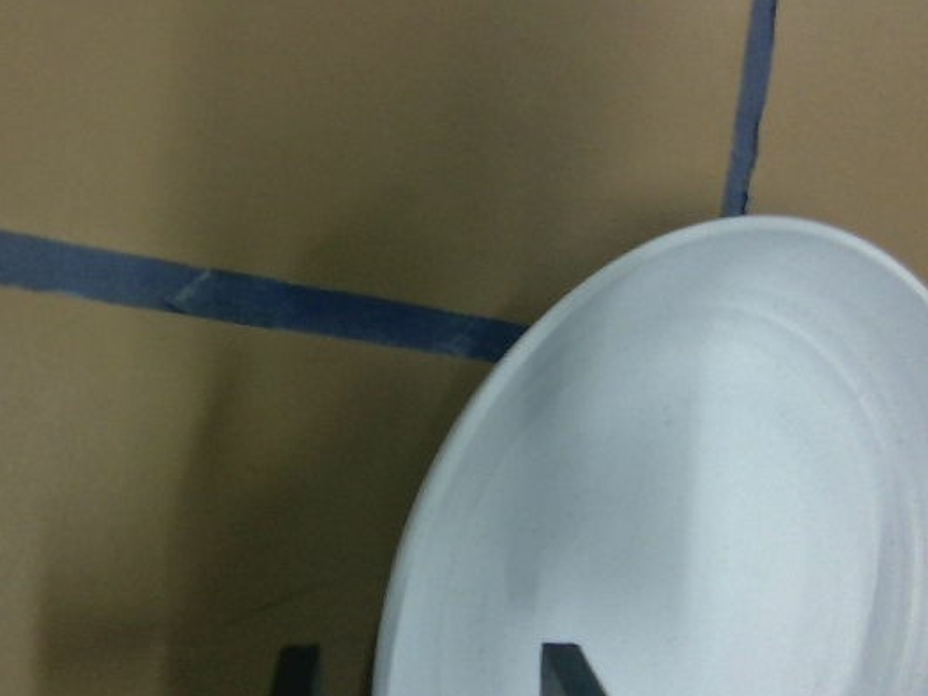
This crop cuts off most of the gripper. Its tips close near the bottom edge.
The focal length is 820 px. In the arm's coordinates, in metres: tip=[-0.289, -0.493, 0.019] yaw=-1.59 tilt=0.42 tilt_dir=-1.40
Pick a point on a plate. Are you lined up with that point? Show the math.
Plate: pixel (677, 486)
Going straight down, the gripper lands at: (405, 671)
Offset right in the image ≈ 0.083 m
Offset up in the image ≈ 0.031 m
Image right, in the arm's axes = (cos(yaw), sin(yaw)) = (cos(-1.59), sin(-1.59)) = (-0.019, -1.000)
Image up, in the arm's axes = (-sin(yaw), cos(yaw)) = (1.000, -0.019)
Move = offset right × image right + offset up × image up = 0.083 × (-0.019, -1.000) + 0.031 × (1.000, -0.019) = (0.029, -0.084) m
Target = tip + move = (-0.289, -0.493) + (0.029, -0.084) = (-0.260, -0.577) m
Distance to move = √(0.029² + (-0.084)²) = 0.089 m
Lined up (within 0.02 m)? 0.089 ≥ 0.02, so no
